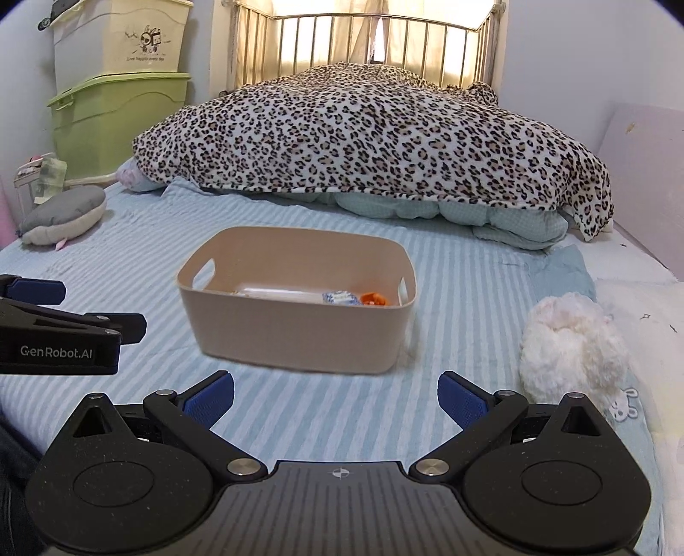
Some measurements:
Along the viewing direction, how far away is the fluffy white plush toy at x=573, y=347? The camera is 13.4 inches from the fluffy white plush toy at x=573, y=347.
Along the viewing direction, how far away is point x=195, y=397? The camera is 3.8 inches from point x=195, y=397.
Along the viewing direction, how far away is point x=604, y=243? The camera is 27.4 inches from point x=604, y=243.
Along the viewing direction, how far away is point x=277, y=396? The camera is 14.5 inches from point x=277, y=396.
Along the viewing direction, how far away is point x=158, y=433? The camera is 3.0 inches from point x=158, y=433.
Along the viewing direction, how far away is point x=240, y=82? The camera is 60.6 inches from point x=240, y=82.
